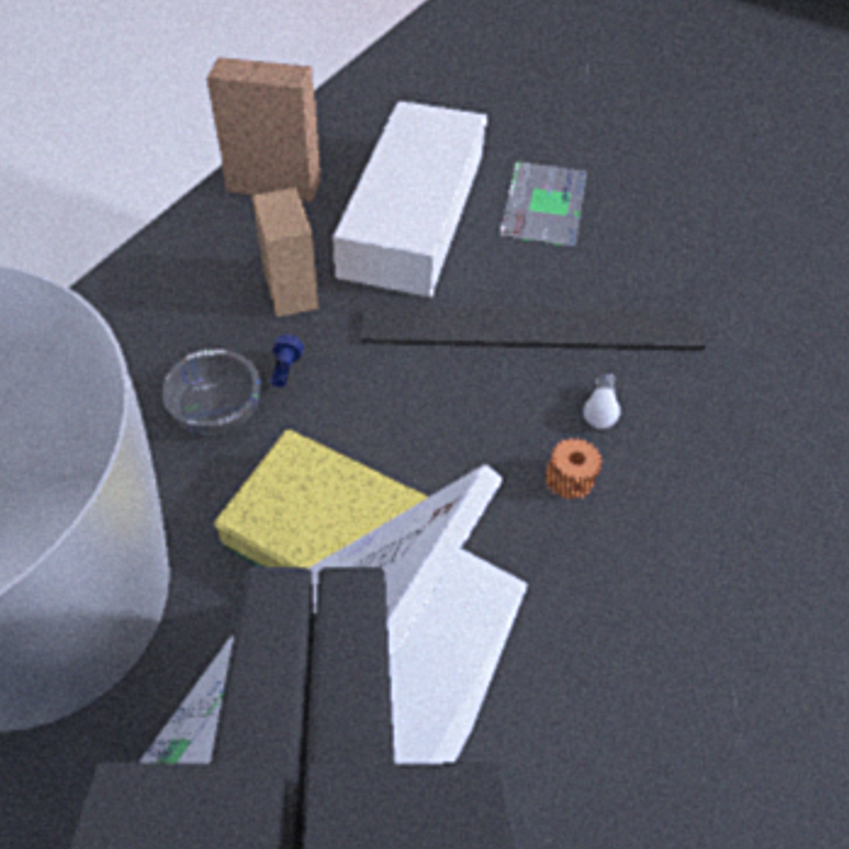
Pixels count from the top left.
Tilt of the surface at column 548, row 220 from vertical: 90 degrees
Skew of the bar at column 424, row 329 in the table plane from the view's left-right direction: 0 degrees
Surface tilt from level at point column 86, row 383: 83 degrees
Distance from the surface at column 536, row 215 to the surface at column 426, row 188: 92 millimeters
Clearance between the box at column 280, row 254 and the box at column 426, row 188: 19 millimeters
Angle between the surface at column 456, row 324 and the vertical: 90 degrees
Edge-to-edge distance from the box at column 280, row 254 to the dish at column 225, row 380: 51 millimeters
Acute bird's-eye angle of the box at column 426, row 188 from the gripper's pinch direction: 72 degrees
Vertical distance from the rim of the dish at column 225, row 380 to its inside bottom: 15 millimeters
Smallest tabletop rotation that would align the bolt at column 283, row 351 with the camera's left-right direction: 83 degrees
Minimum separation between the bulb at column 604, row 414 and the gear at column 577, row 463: 24 millimeters
